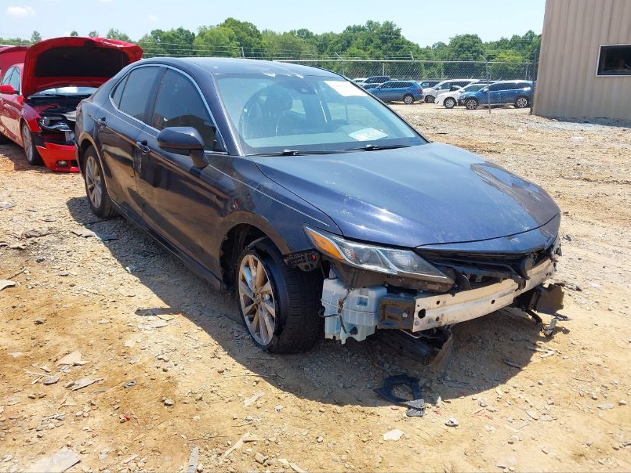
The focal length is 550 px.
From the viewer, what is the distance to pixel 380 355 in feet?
11.3

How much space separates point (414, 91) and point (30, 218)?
28.2m

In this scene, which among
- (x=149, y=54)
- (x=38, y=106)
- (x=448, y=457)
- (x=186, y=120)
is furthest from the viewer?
(x=149, y=54)

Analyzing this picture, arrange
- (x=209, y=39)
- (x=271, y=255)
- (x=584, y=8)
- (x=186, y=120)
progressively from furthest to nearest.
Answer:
(x=209, y=39) > (x=584, y=8) > (x=186, y=120) > (x=271, y=255)

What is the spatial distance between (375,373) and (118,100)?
3.59 m

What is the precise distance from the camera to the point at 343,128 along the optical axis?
409 centimetres

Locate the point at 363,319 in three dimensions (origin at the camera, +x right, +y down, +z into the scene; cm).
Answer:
(24, 42, 281)

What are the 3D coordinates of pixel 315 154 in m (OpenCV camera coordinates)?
(0.00, -0.54, 3.66)

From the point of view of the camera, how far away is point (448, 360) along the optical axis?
3155 mm

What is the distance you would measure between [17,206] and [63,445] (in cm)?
453

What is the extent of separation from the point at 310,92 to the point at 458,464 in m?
2.83

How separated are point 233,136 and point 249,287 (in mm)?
993

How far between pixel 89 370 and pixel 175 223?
127 centimetres

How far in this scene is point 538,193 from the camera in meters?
3.72

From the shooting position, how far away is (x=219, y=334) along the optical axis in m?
3.67

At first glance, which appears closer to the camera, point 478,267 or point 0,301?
point 478,267

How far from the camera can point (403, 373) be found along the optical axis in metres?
3.24

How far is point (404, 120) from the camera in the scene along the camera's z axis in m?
4.59

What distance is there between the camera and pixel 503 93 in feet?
92.0

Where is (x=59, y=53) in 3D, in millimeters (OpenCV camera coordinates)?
(-3746, -2683, 8101)

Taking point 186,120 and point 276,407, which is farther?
point 186,120

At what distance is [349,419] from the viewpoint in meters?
2.85

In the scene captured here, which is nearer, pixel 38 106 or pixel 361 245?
pixel 361 245
